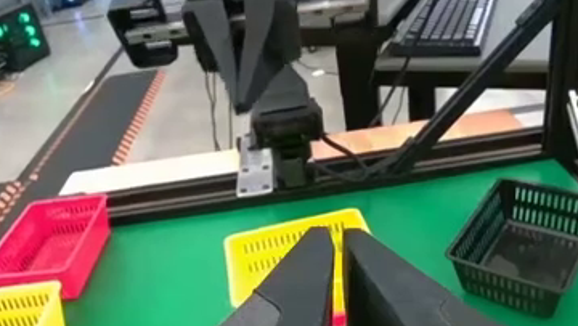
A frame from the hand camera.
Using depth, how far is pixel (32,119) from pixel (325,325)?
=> 145 inches
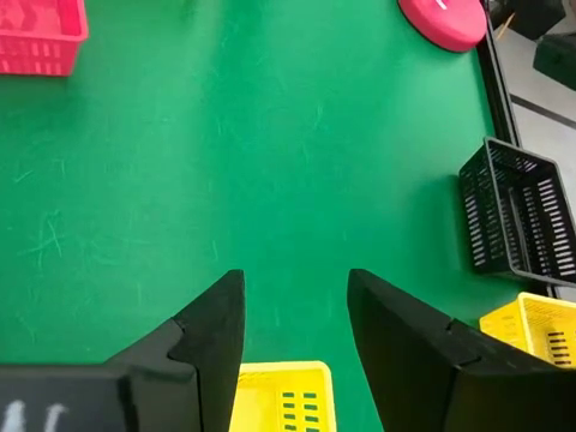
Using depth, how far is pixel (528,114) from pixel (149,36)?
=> 94 inches
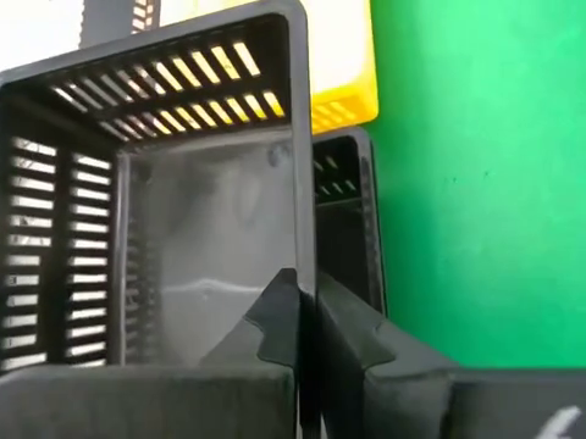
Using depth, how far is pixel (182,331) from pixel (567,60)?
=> 8 inches
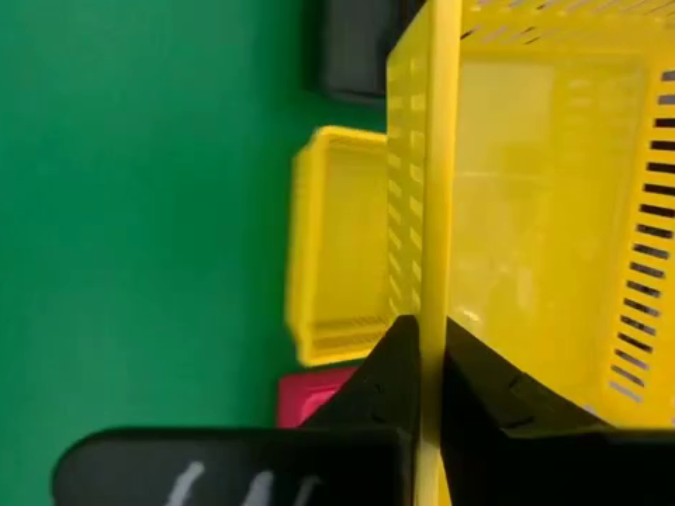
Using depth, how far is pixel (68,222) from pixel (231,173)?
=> 4 inches
